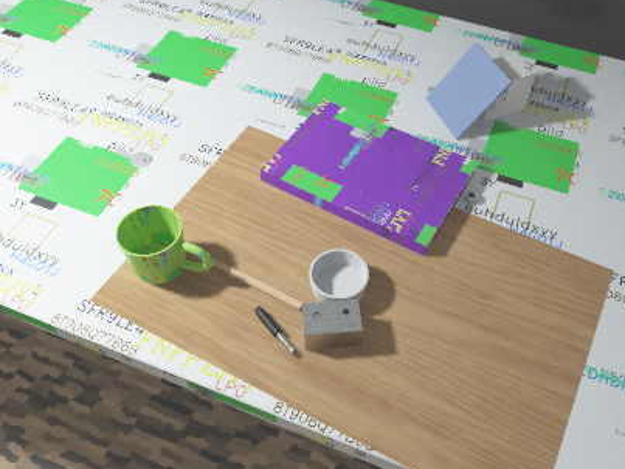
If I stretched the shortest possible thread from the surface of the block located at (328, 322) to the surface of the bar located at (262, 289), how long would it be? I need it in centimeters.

about 1.0 cm

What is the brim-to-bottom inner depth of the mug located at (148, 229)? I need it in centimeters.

about 5.9 cm

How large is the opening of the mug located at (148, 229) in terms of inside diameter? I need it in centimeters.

about 6.9 cm

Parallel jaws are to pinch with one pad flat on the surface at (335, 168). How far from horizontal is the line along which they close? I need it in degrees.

about 90 degrees

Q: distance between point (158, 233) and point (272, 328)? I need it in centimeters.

about 18.9 cm

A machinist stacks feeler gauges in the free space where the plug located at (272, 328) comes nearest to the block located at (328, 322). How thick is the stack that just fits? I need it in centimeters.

about 1.0 cm

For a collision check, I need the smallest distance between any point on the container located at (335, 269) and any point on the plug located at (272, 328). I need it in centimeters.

about 5.5 cm

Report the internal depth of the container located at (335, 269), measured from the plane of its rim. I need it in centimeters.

about 2.3 cm

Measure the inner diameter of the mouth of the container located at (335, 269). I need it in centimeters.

about 6.2 cm

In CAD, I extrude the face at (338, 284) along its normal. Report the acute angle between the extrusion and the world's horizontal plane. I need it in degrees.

about 90 degrees

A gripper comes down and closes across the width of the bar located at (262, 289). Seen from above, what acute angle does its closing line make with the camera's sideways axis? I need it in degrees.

about 58 degrees

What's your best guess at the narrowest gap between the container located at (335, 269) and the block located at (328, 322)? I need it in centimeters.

about 0.6 cm

